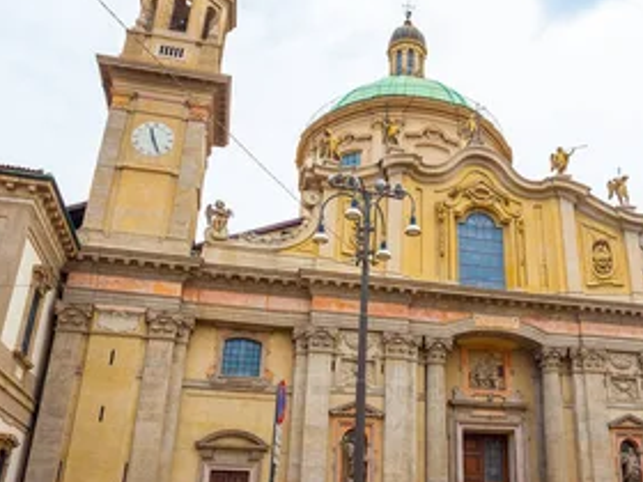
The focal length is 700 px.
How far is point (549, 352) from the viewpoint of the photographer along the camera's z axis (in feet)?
78.8

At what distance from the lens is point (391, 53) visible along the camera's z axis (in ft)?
136

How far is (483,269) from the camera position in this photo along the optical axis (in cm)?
2589

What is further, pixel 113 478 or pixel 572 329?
pixel 572 329

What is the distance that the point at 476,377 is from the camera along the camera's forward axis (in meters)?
24.6

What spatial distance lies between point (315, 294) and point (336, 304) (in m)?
0.74

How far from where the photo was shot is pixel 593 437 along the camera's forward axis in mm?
22705

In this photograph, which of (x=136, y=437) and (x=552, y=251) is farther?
(x=552, y=251)

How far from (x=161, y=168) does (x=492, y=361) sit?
1325 centimetres

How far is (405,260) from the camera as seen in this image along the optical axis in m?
24.7

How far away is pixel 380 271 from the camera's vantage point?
24.1 metres

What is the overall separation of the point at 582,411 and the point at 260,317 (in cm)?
1150

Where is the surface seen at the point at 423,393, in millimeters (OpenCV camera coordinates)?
(3478, 5166, 23217)

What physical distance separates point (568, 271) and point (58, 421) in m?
17.3

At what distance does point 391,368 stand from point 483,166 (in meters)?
9.48

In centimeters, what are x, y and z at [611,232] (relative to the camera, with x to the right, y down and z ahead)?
(1180, -34, 2674)

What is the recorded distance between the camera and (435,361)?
2347 cm

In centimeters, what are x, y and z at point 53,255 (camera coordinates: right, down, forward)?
(-711, 44, 2112)

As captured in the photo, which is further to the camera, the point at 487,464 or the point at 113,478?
the point at 487,464

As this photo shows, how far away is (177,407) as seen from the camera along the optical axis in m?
22.0

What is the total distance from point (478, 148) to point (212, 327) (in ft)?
40.2
